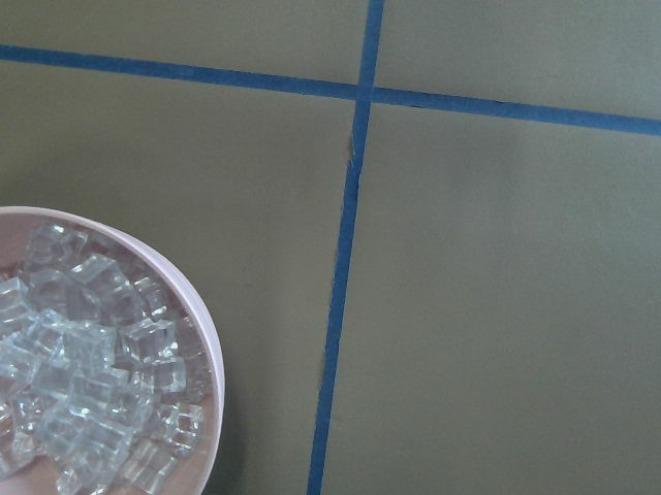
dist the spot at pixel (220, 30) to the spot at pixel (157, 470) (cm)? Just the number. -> 28.4
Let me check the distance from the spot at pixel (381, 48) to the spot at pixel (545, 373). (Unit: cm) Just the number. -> 24.8
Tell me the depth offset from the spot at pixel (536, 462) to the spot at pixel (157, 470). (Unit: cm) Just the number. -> -4.6
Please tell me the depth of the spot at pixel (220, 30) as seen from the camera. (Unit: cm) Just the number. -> 31.8
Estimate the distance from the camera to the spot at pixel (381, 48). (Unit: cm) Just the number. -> 31.5
